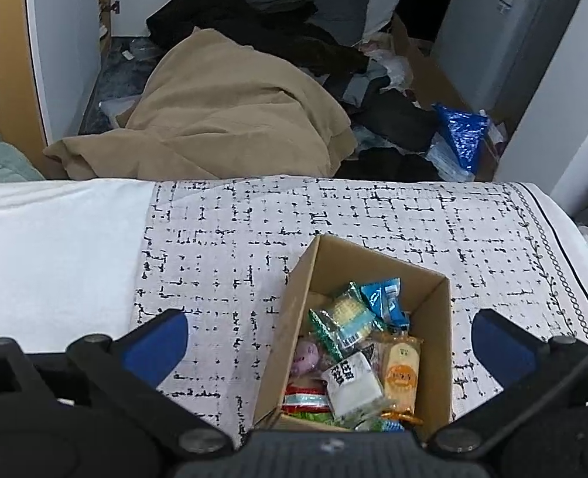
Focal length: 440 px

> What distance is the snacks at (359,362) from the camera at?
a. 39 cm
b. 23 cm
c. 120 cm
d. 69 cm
a. 39 cm
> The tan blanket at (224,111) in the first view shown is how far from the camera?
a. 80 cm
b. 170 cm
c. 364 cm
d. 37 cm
a. 80 cm
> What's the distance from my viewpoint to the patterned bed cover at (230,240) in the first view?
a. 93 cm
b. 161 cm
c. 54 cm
c. 54 cm
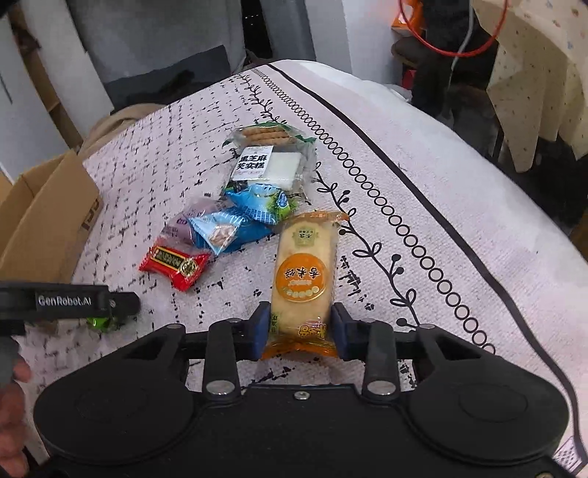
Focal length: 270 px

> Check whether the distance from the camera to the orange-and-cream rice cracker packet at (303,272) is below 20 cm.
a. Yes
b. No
a. Yes
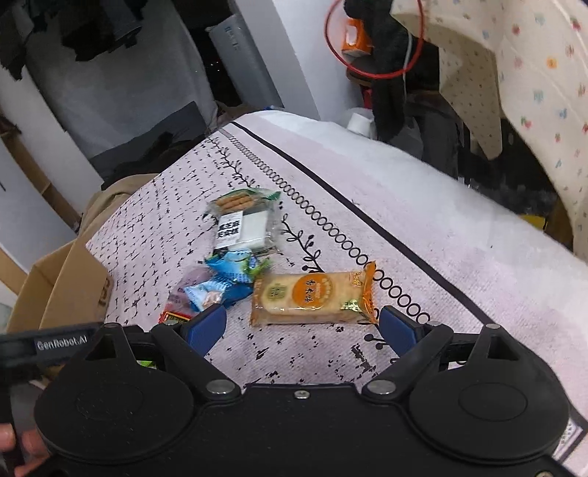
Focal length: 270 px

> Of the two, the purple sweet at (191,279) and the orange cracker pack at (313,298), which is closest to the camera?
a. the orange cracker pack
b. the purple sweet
a. the orange cracker pack
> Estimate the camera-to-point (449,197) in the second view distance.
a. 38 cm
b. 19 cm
b. 19 cm
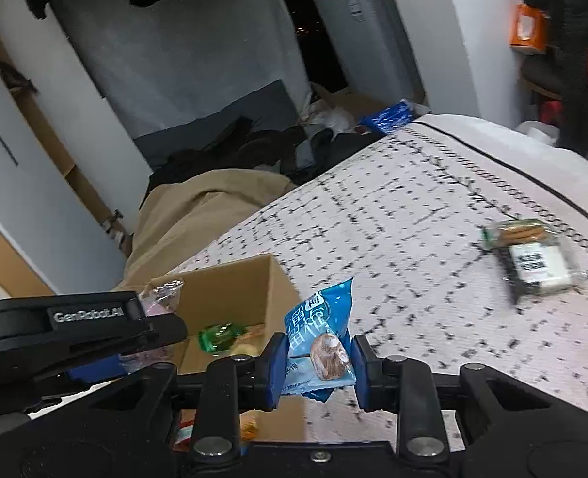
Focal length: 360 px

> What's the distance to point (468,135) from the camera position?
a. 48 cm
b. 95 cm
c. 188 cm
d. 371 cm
a. 48 cm
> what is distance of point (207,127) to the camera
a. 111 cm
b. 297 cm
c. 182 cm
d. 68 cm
c. 182 cm
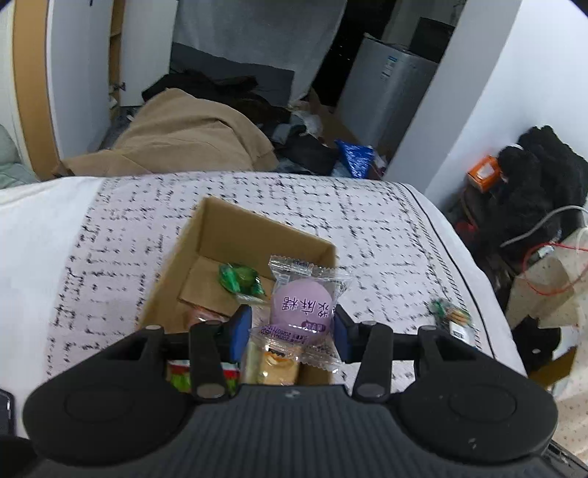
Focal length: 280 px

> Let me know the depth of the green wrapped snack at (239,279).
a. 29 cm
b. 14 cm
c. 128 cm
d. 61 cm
a. 29 cm
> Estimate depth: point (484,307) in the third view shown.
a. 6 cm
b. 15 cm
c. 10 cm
b. 15 cm
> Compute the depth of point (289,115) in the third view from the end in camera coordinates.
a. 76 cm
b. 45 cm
b. 45 cm
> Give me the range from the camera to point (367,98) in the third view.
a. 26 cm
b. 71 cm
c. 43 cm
b. 71 cm
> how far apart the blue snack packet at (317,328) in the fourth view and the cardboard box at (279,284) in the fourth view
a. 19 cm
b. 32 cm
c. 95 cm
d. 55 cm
a. 19 cm
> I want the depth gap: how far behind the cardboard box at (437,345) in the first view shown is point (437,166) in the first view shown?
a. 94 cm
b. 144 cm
a. 94 cm
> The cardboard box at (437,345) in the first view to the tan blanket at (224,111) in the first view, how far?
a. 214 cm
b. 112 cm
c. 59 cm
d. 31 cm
c. 59 cm
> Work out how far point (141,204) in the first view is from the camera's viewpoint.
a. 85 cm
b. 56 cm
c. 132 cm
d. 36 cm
b. 56 cm
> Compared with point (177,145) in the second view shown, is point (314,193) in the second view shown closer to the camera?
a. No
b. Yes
b. Yes
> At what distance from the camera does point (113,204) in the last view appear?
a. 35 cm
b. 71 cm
a. 35 cm
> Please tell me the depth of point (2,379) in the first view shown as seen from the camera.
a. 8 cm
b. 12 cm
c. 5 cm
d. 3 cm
a. 8 cm
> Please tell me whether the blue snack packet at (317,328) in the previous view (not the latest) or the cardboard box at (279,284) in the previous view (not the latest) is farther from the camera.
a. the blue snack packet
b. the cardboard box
b. the cardboard box
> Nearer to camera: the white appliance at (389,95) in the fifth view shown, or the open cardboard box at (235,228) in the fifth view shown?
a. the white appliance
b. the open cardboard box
b. the open cardboard box
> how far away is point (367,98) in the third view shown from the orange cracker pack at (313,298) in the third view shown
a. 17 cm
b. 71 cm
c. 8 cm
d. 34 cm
b. 71 cm
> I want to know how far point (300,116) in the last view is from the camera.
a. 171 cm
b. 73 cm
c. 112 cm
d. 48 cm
a. 171 cm
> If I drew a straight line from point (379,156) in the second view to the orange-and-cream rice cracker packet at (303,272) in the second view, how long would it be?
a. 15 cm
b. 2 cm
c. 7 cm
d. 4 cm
a. 15 cm
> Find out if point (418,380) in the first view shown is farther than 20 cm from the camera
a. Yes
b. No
a. Yes
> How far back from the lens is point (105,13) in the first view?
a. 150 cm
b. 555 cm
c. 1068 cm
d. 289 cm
a. 150 cm
